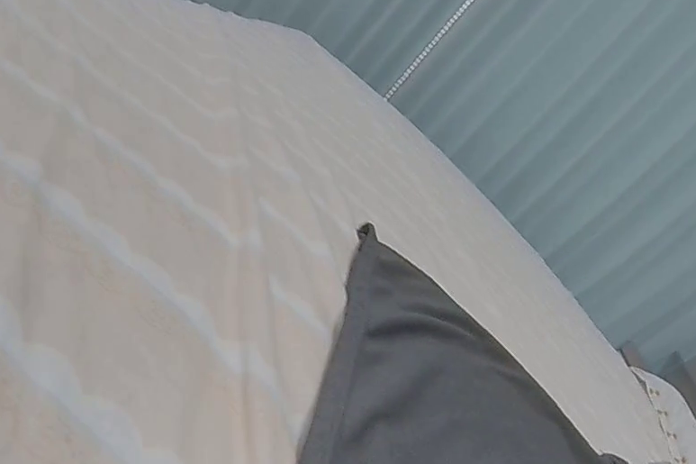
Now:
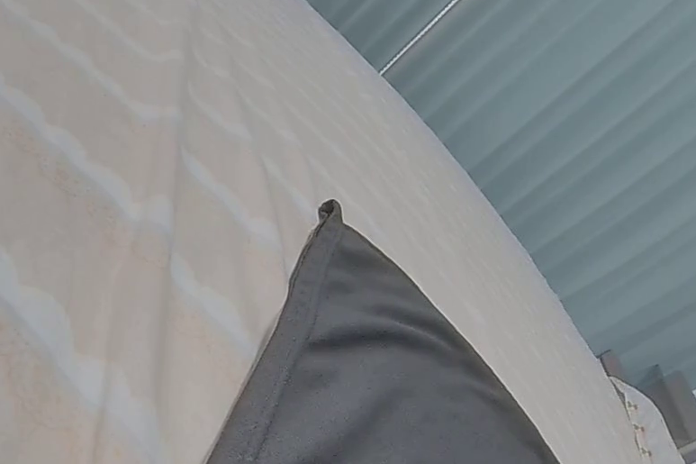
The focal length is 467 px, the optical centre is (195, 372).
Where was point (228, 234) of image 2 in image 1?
[297, 255]
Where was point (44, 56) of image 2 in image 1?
[141, 121]
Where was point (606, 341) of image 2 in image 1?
[624, 332]
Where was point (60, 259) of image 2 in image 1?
[197, 275]
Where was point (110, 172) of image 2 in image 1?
[211, 212]
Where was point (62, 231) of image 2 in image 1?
[193, 256]
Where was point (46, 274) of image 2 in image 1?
[191, 285]
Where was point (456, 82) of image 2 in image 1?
[458, 99]
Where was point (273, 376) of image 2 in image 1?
[346, 355]
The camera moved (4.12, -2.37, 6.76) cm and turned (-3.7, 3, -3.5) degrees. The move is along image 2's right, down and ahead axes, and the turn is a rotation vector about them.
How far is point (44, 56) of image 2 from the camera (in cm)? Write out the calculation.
Same point in image 1: (141, 121)
Lens distortion: too large to triangulate
Depth by eye ≈ 21.9 cm
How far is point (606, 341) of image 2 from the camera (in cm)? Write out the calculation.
Same point in image 1: (624, 332)
Lens distortion: too large to triangulate
Depth by eye ≈ 139.5 cm
